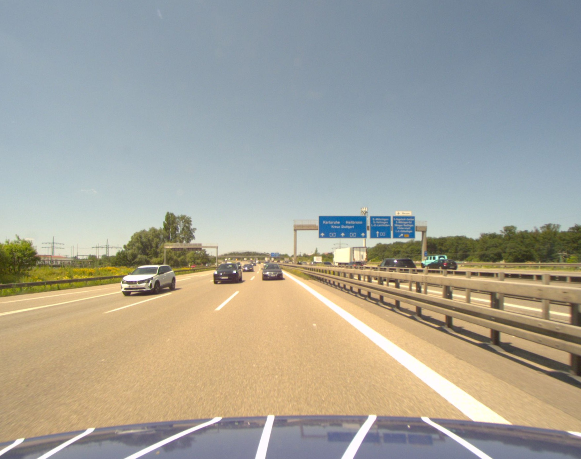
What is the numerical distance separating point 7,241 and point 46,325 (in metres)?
26.3

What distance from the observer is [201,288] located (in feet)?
64.4

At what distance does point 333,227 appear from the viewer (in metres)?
57.0

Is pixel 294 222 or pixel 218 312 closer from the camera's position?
pixel 218 312

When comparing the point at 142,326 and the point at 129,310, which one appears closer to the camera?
the point at 142,326

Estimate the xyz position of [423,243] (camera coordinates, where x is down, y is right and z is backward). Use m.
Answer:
(2.86, 24.95, -58.42)

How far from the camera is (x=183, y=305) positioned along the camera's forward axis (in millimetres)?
11930

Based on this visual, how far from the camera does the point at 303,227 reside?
56936 millimetres

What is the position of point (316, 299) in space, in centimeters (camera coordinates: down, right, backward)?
(303, 111, -1286)

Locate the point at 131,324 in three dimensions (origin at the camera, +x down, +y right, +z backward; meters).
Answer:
(2.71, -4.58, -8.10)

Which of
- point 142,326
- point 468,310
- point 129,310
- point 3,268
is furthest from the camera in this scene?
point 3,268

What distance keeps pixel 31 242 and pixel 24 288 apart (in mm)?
9007

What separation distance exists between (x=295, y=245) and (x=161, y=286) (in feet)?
134

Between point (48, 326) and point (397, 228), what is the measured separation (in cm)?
5619

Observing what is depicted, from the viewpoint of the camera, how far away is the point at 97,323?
8.26 m

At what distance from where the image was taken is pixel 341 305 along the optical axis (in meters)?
11.1

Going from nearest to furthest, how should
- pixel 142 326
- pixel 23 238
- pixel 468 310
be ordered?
pixel 142 326 → pixel 468 310 → pixel 23 238

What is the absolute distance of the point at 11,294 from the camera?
18.2 metres

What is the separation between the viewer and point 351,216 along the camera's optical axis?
188 feet

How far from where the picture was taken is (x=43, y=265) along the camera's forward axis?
107ft

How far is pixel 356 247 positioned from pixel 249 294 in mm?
42480

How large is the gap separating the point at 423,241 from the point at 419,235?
1.89m

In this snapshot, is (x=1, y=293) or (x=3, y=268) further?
(x=3, y=268)
